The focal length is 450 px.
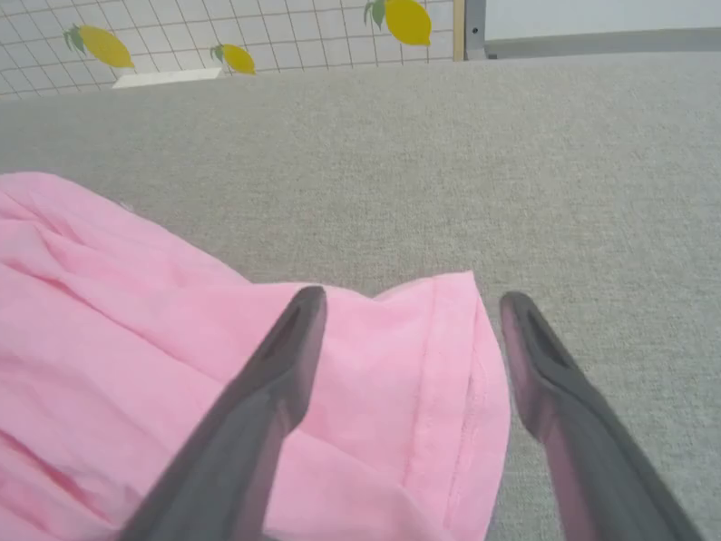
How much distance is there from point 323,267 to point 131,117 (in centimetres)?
24.3

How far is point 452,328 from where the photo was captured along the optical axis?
0.573 ft

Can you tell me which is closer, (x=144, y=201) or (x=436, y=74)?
(x=144, y=201)

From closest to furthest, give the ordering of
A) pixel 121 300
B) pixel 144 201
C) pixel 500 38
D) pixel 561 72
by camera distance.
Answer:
pixel 121 300 < pixel 144 201 < pixel 561 72 < pixel 500 38

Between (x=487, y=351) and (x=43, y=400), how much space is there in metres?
0.153

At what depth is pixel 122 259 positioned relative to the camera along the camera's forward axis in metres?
0.211

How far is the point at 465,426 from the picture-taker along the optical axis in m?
0.156

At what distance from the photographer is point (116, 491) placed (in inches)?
5.26

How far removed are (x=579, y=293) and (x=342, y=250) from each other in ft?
0.374

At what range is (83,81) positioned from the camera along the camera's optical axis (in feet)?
3.166

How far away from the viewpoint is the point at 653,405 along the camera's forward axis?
159mm

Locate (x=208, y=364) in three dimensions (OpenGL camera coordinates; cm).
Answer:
(-5.6, -3.4, -17.0)

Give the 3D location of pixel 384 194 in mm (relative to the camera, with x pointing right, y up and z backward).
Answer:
(14, 43, -251)

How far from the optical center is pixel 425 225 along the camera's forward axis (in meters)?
0.231

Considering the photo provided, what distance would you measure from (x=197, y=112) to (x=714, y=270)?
35.2 cm

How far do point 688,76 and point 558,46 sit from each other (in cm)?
75.9

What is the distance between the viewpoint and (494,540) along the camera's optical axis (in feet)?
0.475

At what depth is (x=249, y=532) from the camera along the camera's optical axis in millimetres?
66

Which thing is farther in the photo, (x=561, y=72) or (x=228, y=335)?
(x=561, y=72)

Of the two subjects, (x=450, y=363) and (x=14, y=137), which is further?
(x=14, y=137)

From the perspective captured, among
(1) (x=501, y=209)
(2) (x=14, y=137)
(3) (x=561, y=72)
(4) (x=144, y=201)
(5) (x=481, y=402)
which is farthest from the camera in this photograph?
(2) (x=14, y=137)

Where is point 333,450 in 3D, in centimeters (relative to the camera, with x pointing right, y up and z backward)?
(-0.8, -5.6, -14.1)

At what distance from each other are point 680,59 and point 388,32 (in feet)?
1.947
